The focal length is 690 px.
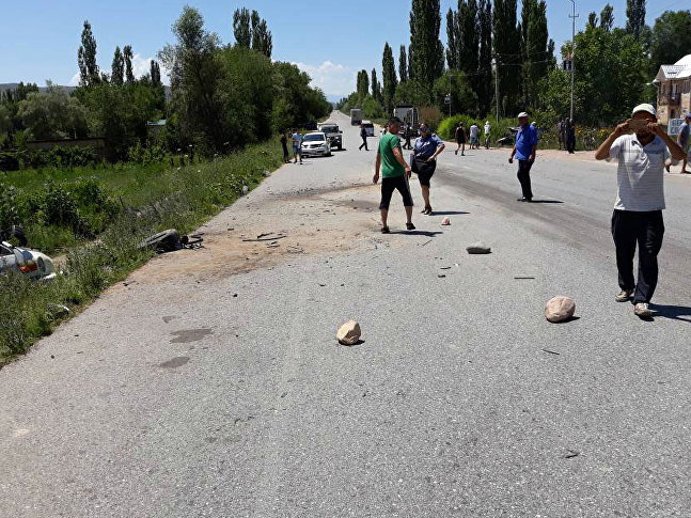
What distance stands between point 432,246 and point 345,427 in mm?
6461

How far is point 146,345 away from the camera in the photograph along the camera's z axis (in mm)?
6550

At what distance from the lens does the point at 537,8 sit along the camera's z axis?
2739 inches

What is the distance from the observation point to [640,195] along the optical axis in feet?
20.0

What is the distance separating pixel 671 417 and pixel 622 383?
0.57 m

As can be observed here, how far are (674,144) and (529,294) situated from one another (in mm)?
2087

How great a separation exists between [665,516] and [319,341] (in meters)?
3.53

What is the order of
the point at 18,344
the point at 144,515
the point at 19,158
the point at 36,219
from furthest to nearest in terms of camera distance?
the point at 19,158, the point at 36,219, the point at 18,344, the point at 144,515

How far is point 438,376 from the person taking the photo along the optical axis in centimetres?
503

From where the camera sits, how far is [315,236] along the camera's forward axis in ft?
40.8

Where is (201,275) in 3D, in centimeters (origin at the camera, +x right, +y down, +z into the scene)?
(-205, 23, 982)

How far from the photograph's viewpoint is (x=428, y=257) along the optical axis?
958 cm

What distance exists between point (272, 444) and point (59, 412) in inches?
72.7

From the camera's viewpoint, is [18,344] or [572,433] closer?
[572,433]

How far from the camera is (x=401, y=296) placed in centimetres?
757

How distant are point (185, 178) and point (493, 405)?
22476mm

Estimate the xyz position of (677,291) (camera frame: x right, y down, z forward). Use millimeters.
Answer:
(3398, 328, 7050)

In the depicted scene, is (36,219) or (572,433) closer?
(572,433)

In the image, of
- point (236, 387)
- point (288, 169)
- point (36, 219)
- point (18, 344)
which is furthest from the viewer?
point (288, 169)

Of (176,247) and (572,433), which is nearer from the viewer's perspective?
(572,433)

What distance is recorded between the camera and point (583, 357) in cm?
522

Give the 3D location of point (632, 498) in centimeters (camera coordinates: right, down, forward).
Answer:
(136, 113, 324)

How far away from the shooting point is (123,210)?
21.5m
